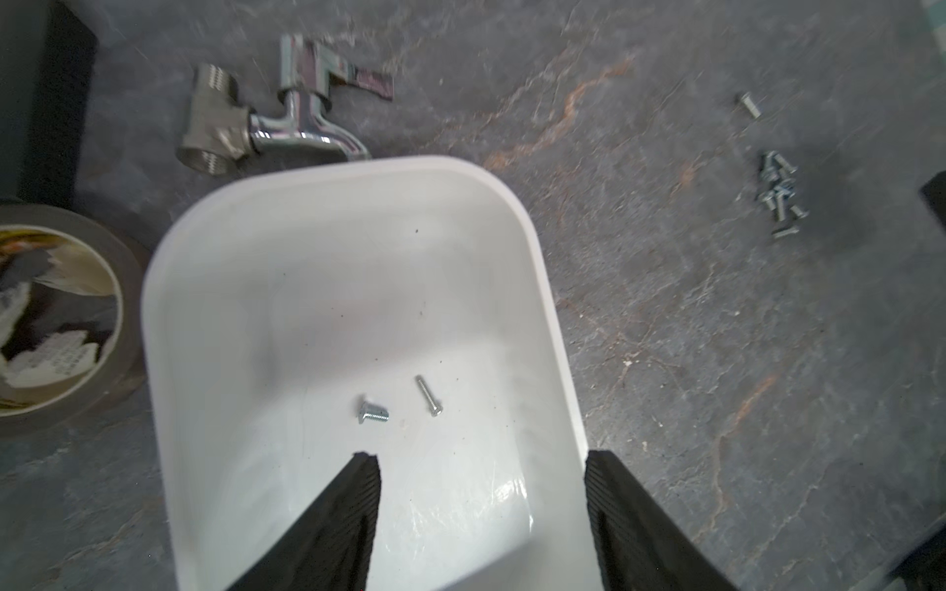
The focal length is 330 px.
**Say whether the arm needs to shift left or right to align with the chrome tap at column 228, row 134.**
left

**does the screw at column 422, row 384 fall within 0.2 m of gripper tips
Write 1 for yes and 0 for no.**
1

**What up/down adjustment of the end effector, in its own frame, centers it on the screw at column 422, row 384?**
51 mm down

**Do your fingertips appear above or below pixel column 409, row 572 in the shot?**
above

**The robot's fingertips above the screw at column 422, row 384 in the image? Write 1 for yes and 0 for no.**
0

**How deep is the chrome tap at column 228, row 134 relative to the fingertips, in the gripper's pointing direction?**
130 mm

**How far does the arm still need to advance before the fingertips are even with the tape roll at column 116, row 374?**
61 mm

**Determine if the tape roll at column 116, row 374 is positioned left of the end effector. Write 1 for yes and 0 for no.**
1

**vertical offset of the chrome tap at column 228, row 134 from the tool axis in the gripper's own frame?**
77 mm up

